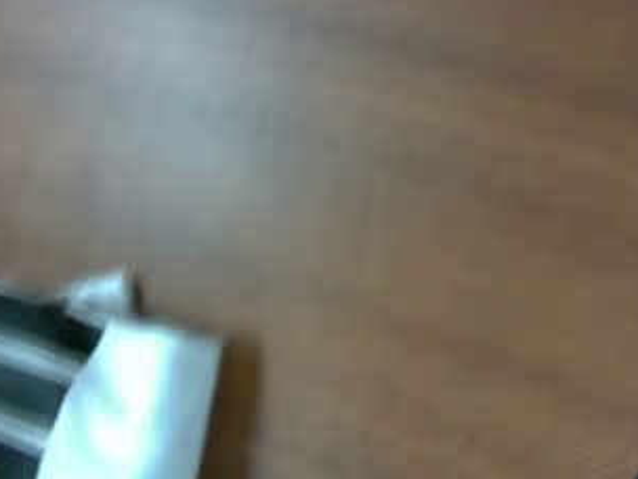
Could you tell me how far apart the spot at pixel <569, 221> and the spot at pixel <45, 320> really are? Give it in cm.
Roughly 22.5cm.
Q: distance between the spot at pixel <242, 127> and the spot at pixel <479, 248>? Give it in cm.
I'd say 11.2cm.
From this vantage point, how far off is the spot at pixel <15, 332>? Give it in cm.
30.2cm or so.
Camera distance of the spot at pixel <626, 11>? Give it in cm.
24.3cm from the camera.
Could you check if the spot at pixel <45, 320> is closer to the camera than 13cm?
no
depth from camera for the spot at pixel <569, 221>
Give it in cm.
Close to 25.1cm.
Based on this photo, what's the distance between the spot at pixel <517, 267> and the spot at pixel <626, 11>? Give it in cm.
The distance is about 9.9cm.
